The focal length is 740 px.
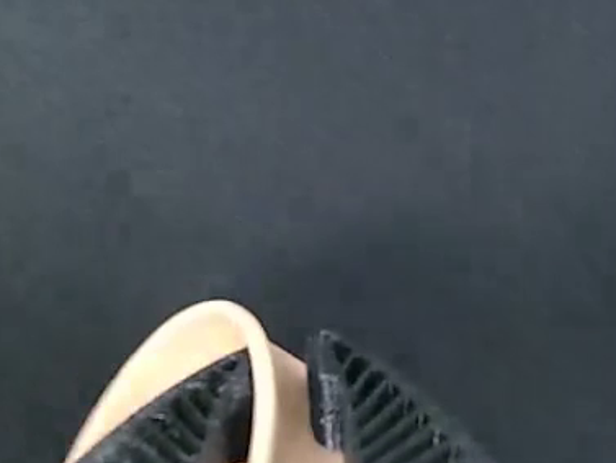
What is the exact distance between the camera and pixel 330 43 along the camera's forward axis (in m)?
0.179

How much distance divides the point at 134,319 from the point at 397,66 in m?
0.086

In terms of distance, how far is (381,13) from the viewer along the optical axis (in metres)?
0.180

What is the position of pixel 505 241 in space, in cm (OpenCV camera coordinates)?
(4.7, 0.2, 17.6)

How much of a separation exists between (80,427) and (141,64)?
0.279ft

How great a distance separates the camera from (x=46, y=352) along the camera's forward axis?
171mm

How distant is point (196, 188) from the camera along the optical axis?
175 mm

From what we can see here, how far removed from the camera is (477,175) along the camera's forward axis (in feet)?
0.582

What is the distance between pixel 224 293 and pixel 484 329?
2.45 inches

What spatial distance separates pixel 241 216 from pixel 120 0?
5.8cm

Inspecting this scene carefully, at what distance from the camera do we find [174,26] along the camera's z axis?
0.178 metres

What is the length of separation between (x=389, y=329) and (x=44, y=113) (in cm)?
9.4

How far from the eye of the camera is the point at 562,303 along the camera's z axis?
176 millimetres

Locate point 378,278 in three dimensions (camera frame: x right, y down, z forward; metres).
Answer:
(0.017, 0.011, 0.175)

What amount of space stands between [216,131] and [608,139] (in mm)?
94

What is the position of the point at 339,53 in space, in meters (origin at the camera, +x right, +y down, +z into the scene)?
(0.007, -0.042, 0.179)

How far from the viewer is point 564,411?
0.570 ft

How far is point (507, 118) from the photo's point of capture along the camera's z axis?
17.9 cm
